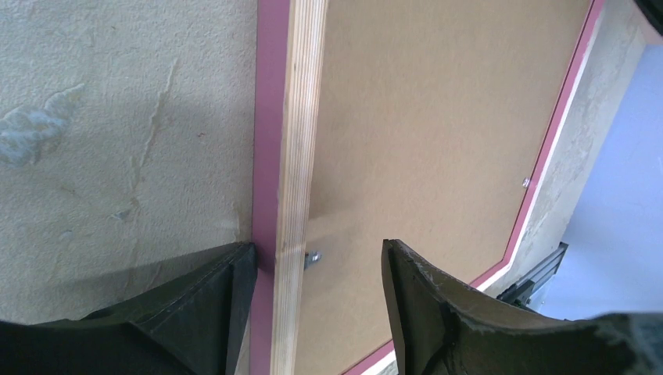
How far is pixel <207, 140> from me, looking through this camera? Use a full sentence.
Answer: Pixel <207, 140> sits 121 millimeters from the camera.
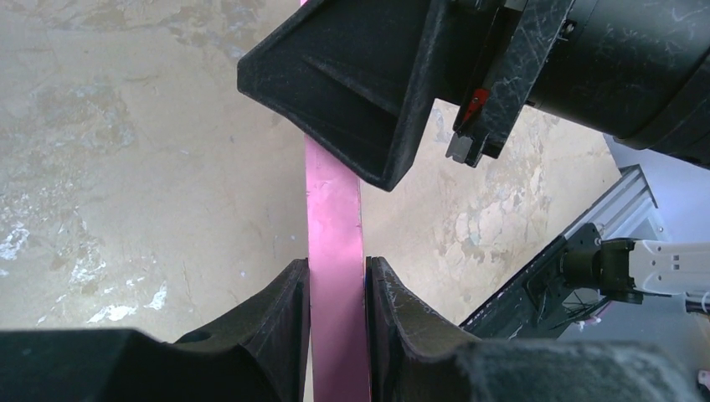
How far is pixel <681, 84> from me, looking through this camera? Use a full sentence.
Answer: Pixel <681, 84> sits 93 millimeters from the camera.
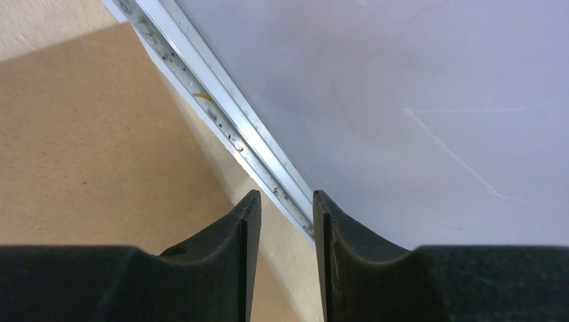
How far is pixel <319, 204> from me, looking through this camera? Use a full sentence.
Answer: Pixel <319, 204> sits 119 millimeters from the camera.
